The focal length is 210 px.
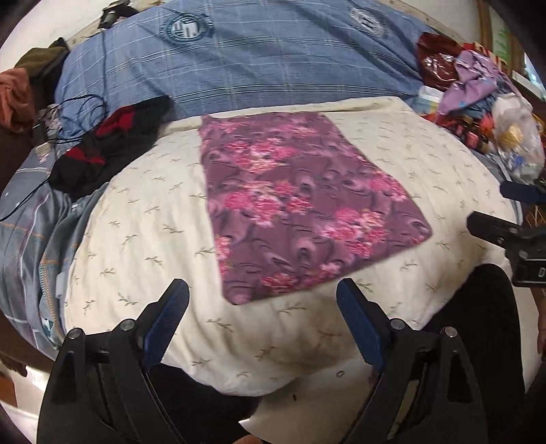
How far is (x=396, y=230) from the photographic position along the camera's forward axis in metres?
0.20

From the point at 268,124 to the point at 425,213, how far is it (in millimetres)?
280

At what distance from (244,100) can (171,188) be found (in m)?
0.35

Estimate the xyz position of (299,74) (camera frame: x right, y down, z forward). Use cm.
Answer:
(8.9, -40.2, 45.4)

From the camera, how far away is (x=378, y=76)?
457 mm

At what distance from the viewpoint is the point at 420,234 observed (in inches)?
7.74

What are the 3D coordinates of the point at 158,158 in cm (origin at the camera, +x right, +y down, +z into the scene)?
(-19.8, -12.3, 34.1)

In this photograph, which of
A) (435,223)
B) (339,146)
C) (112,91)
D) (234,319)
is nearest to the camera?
(234,319)

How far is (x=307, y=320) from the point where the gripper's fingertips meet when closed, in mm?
72

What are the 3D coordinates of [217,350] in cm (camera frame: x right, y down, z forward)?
(-4.1, 10.5, 15.2)

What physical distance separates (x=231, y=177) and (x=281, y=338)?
18.6cm

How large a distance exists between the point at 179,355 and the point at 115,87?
0.66 m

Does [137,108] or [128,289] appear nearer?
[128,289]

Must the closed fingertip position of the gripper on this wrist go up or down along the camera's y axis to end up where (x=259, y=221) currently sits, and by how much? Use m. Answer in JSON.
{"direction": "up", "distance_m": 0.039}

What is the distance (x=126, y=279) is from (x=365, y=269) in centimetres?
25.1

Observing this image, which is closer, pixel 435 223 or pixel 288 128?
pixel 435 223

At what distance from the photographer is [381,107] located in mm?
477

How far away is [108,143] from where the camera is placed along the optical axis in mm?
377

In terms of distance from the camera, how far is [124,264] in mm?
199

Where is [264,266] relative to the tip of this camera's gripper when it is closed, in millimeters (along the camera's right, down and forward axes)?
(-1, 1, 51)

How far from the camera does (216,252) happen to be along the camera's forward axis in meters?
0.20

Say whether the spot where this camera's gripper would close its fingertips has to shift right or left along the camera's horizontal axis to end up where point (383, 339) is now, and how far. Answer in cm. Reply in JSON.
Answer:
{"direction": "right", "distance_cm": 4.2}

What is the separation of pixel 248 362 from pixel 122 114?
600 mm

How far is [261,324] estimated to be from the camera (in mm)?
163

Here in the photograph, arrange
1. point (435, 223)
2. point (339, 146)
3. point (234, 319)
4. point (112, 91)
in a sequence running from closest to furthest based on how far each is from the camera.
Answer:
point (234, 319), point (435, 223), point (339, 146), point (112, 91)

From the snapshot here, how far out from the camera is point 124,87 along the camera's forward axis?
0.39m

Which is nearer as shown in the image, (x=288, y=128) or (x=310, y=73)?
(x=288, y=128)
